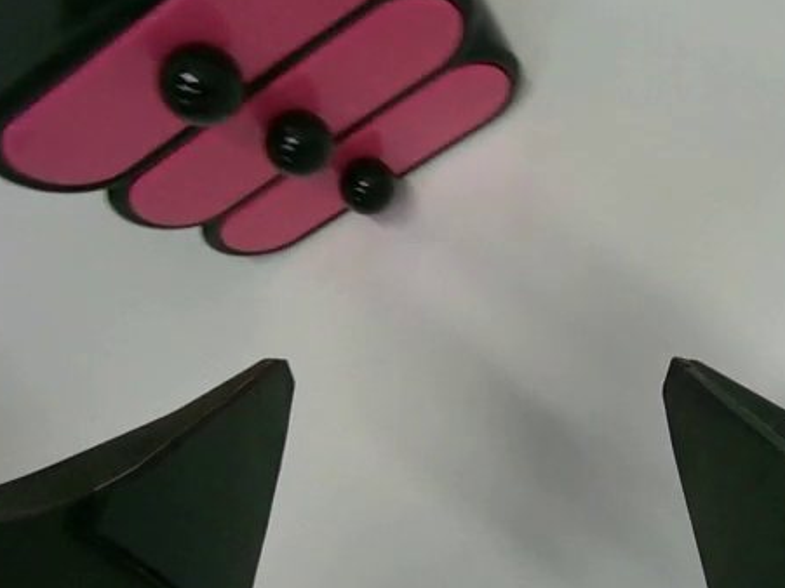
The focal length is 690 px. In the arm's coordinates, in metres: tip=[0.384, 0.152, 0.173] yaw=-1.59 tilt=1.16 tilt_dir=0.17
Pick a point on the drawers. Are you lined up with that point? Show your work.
Drawers: pixel (268, 77)
Where the gripper would land, going straight down: (636, 424)
Gap right in the image ≈ -0.115 m
Gap up in the image ≈ 0.132 m
Image right, in the arm's axes = (cos(yaw), sin(yaw)) = (cos(-1.59), sin(-1.59)) = (-0.019, -1.000)
Image up, in the arm's axes = (-sin(yaw), cos(yaw)) = (1.000, -0.019)
Move = gap right × image right + gap up × image up = -0.115 × (-0.019, -1.000) + 0.132 × (1.000, -0.019) = (0.134, 0.112) m
Target = tip + move = (0.384, 0.152) + (0.134, 0.112) = (0.518, 0.264) m
Distance to move = √(0.134² + 0.112²) = 0.175 m
Lined up (within 0.02 m)? 0.175 ≥ 0.02, so no
